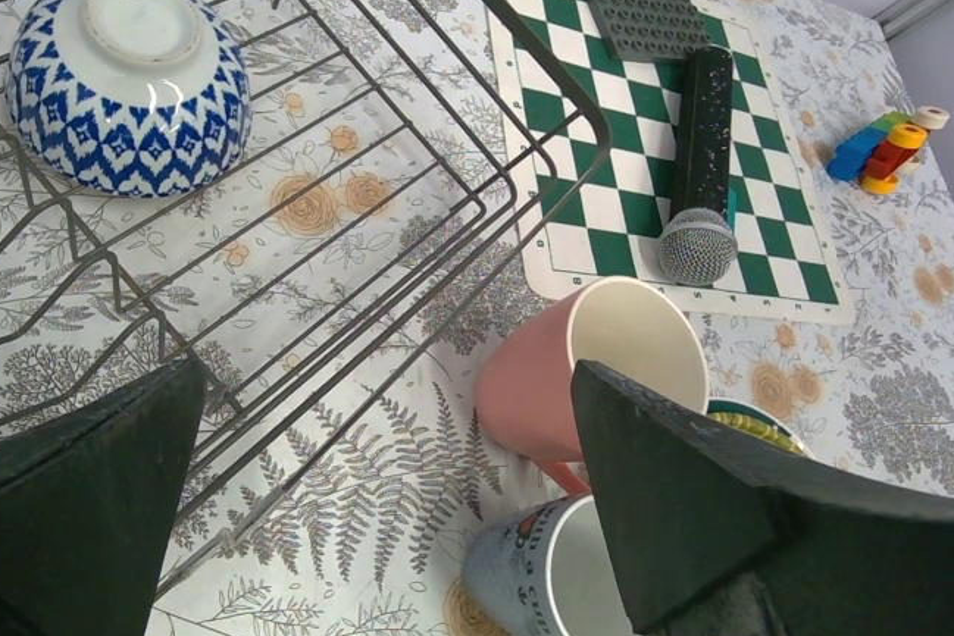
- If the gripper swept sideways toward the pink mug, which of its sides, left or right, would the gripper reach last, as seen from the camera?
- Right
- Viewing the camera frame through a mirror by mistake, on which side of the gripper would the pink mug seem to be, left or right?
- Left
